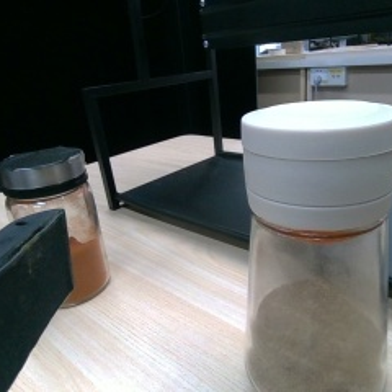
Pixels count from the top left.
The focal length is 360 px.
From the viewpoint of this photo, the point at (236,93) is 151.7cm away.
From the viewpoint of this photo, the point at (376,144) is 10.0cm away.
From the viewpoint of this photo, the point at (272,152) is 10.9cm away.
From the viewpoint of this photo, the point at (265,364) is 15.3cm away.
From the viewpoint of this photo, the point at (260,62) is 180.9cm away.
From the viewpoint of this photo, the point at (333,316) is 13.0cm away.
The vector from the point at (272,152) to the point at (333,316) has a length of 6.8cm.
